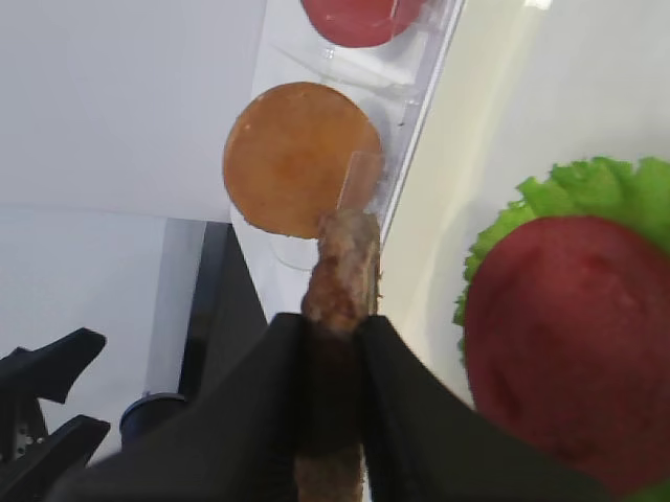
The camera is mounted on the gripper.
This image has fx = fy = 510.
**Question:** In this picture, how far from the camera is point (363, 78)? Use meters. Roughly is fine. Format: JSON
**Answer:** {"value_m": 0.37}

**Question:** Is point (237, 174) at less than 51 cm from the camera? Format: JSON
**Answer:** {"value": true}

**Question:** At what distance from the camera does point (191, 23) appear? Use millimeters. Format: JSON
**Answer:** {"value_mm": 653}

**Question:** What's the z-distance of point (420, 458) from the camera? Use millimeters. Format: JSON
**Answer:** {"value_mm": 62}

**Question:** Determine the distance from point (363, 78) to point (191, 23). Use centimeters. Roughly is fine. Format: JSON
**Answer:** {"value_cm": 39}

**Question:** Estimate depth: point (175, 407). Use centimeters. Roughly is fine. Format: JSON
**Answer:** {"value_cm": 42}

